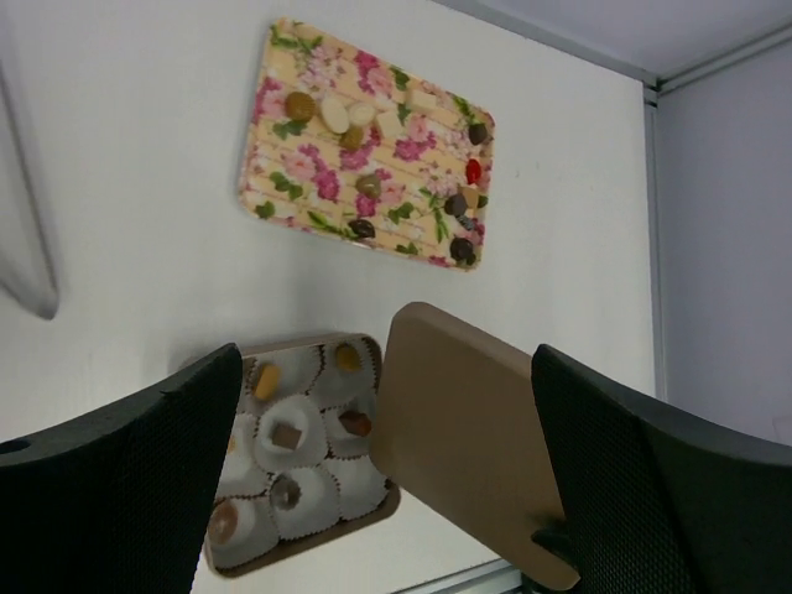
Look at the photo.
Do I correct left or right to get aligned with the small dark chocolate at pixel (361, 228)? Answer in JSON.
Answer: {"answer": "left"}
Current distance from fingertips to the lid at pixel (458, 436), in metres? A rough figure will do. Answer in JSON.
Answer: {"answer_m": 0.20}
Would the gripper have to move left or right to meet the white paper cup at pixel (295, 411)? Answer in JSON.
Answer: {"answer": "left"}
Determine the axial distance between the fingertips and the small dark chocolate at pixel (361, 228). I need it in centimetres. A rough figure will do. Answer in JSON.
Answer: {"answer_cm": 31}
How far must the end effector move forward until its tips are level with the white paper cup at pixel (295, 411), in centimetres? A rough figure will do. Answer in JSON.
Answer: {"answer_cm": 14}
